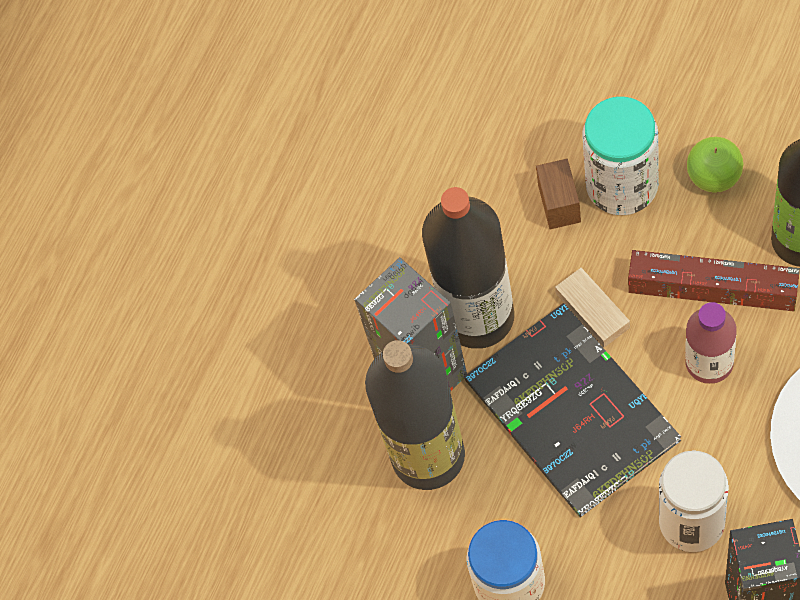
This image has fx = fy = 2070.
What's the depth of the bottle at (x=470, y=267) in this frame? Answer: 2.28 m
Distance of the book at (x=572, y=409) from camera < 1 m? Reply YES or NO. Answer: NO
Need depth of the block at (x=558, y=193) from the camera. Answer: 2.50 m
